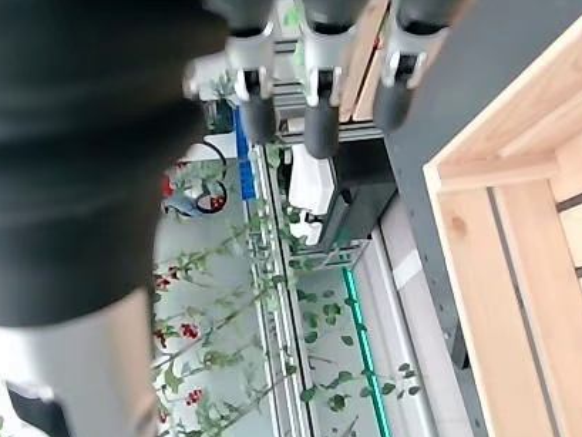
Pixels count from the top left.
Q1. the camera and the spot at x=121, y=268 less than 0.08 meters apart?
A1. yes

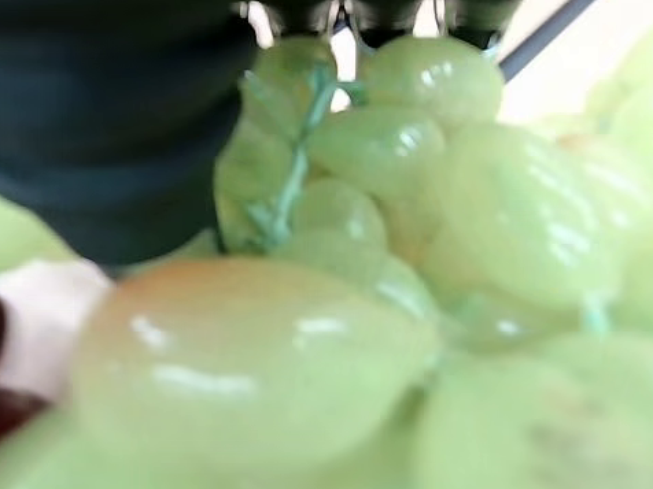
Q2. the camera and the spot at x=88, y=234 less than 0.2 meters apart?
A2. yes

